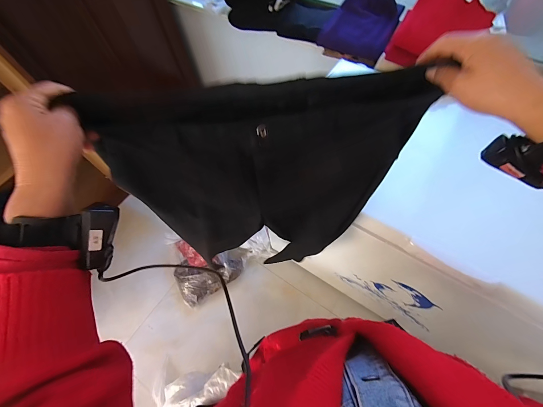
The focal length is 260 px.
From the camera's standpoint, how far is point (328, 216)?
636mm

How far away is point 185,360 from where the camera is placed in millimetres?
1277

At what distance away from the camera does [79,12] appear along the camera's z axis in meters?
1.073

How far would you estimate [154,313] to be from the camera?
4.406 feet

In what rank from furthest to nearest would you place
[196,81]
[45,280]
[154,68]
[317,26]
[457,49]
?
[196,81] > [154,68] > [317,26] > [457,49] > [45,280]

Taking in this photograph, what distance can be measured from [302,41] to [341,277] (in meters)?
1.009

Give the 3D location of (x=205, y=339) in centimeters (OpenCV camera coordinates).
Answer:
(-33.3, 68.3, 132.3)

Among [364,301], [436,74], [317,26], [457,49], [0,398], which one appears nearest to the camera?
[0,398]

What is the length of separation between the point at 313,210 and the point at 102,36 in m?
1.274

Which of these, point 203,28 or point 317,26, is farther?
point 203,28

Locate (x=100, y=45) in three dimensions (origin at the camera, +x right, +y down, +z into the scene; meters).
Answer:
(-0.766, -0.709, 1.182)

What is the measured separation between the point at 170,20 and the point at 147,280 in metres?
1.410

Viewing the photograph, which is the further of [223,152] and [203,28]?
[203,28]

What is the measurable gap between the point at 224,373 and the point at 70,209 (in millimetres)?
813

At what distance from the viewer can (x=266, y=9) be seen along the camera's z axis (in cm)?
107.2

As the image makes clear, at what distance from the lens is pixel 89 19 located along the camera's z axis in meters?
1.111

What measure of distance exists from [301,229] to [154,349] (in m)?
1.075

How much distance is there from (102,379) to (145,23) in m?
1.542

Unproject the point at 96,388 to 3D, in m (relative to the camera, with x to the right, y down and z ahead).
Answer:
(-0.169, 0.180, 0.255)

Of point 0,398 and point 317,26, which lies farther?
point 317,26

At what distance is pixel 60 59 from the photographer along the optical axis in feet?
3.505

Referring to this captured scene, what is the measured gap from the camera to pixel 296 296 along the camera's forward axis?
1432 millimetres

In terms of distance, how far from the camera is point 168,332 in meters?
1.326
